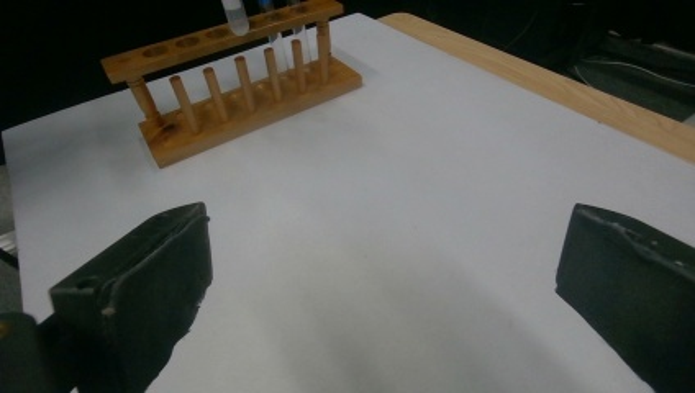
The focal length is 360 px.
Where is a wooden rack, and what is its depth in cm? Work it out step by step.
Location: (184, 131)
Opposite edges: (219, 27), (250, 129)
Size in pixels = √((250 − 219)² + (129 − 27)²) = 107 px
True size ≈ 10.2 cm
Depth = focal length × true size ÷ size in pixels = 360 × 10.2 ÷ 107 = 34.3 cm
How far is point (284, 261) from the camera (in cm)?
26.3
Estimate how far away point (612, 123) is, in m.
0.389
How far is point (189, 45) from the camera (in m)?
0.340
